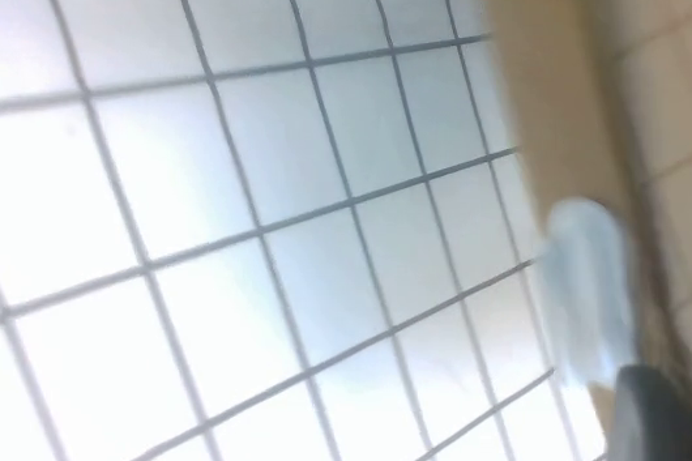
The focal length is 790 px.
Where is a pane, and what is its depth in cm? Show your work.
Position in the image: (222, 301)
Endpoints: (207, 256), (253, 394)
Size in the image = √((253 − 207)² + (394 − 256)²) = 145 px
Physical size ≈ 4.6 cm
Depth = focal length × physical size / size in the image = 790 × 4.6 / 145 = 25.1 cm
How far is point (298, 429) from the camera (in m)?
0.262
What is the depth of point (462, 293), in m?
0.322
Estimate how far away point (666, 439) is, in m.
0.092
